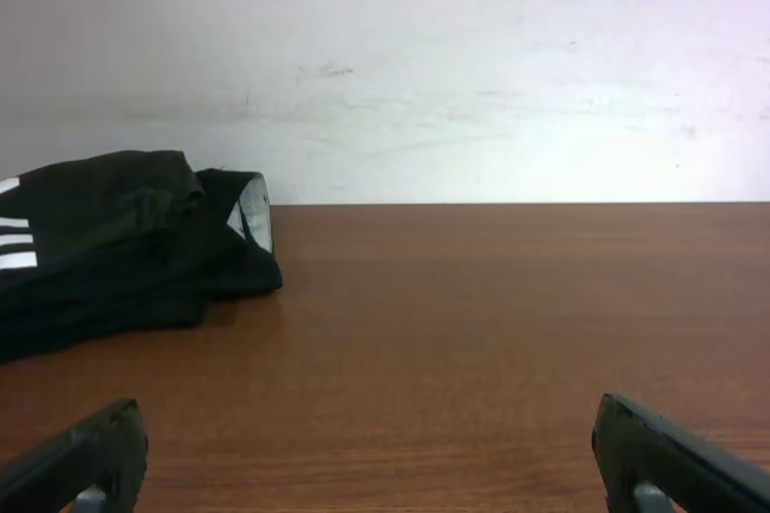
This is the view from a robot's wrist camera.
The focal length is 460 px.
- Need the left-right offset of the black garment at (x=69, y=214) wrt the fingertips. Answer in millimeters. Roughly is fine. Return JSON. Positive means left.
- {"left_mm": 269}
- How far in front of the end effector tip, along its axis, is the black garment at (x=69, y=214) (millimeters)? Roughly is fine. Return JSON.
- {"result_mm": 308}
